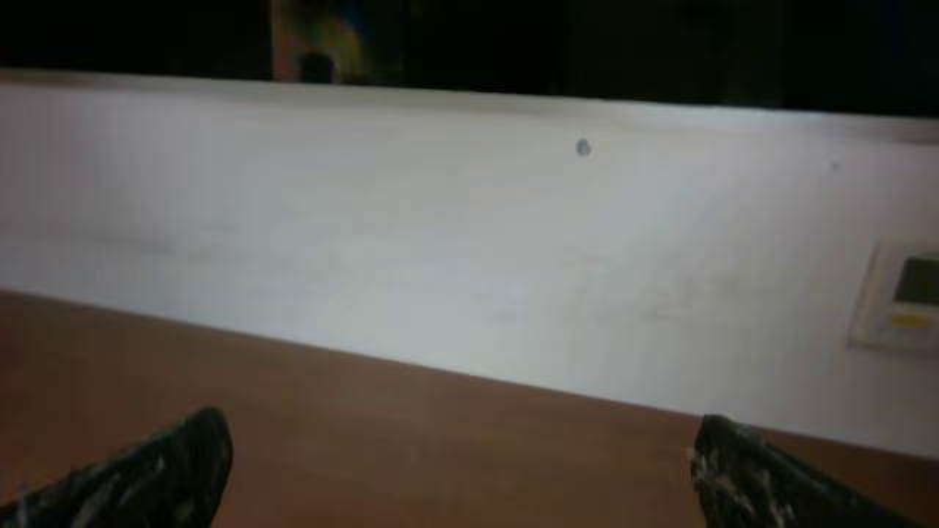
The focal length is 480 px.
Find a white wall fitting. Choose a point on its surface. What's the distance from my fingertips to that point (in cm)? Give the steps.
Where the fingertips would meet: at (464, 437), depth ≈ 9.5 cm
White wall fitting: at (903, 295), depth ≈ 53.9 cm
Forward = object depth - fingertip depth = 53.9 - 9.5 = 44.4 cm
Right of the fingertips ≈ 50.1 cm
Down from the fingertips ≈ 0.3 cm
Distance = √(forward² + right² + down²) = √(44.4² + 50.1² + 0.3²) = 66.9 cm
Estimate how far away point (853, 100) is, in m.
0.56
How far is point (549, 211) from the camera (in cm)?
61.9
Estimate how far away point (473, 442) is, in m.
0.55
